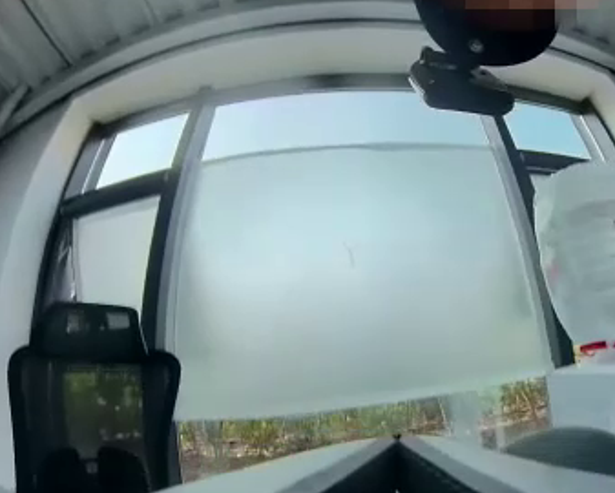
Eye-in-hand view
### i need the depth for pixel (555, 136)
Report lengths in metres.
about 1.300 metres

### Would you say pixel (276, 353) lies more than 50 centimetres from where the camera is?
yes

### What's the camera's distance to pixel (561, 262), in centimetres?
about 45.0 centimetres

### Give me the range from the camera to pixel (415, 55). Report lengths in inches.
about 55.1 inches

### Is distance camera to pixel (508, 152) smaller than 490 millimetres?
no

